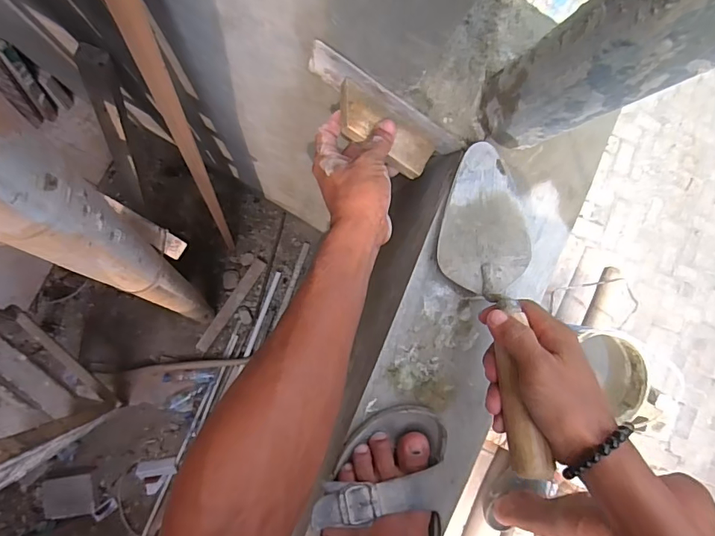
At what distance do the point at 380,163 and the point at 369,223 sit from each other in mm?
59

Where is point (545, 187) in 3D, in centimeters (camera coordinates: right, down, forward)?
(18.1, -7.7, 43.7)

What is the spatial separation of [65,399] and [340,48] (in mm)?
1228

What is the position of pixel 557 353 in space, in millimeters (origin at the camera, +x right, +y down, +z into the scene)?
(142, 61, 323)

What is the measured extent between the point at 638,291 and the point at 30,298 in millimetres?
2903

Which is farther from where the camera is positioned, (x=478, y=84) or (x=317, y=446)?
(x=478, y=84)

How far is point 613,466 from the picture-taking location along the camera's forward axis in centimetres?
29.2

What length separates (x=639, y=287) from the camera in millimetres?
2476

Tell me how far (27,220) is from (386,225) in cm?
27.5

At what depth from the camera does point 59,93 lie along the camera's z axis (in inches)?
63.92

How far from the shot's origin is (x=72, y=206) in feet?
1.246

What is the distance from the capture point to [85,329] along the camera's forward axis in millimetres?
1810

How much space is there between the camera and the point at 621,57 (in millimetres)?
259

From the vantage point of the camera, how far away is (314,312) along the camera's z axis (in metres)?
0.336

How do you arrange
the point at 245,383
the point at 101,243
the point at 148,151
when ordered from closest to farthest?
the point at 245,383 → the point at 101,243 → the point at 148,151

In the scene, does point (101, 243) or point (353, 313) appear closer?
point (353, 313)

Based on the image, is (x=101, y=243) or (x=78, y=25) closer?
(x=101, y=243)

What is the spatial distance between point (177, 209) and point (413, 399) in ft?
5.380

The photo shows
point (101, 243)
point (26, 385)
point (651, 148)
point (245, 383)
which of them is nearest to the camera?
point (245, 383)

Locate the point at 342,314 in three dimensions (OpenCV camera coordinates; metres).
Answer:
(-0.012, 0.036, 0.347)

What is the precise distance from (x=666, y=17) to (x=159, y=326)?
195.2 cm

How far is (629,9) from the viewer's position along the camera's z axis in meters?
0.243

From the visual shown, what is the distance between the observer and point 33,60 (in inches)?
57.16
